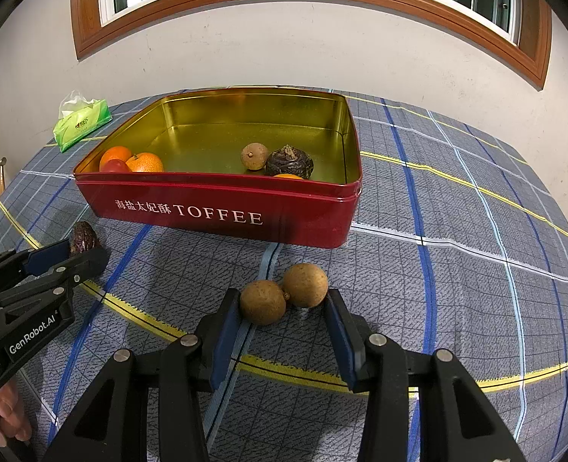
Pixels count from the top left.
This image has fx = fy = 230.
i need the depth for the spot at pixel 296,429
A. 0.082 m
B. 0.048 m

A. 0.082 m

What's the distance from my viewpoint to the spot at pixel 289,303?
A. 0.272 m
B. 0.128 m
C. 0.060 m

B. 0.128 m

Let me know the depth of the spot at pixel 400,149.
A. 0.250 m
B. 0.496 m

A. 0.250 m

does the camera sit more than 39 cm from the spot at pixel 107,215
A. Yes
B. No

B. No

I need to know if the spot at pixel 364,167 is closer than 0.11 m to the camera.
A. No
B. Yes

A. No

